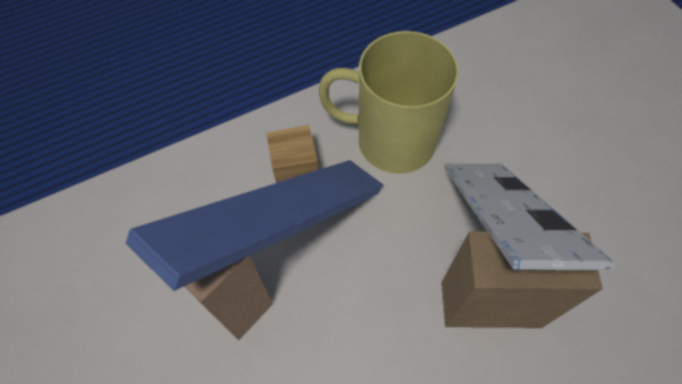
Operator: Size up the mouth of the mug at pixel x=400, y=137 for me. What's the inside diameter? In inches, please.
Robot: approximately 3.2 inches
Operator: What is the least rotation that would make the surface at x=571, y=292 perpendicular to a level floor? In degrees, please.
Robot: approximately 2 deg
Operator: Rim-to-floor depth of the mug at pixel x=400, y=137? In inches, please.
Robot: approximately 4.1 inches
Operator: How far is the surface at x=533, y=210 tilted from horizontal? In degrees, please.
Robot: approximately 44 deg
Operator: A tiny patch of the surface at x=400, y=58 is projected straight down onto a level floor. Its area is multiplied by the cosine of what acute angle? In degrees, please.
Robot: approximately 89 deg
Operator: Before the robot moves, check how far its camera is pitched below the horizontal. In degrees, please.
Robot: approximately 62 deg
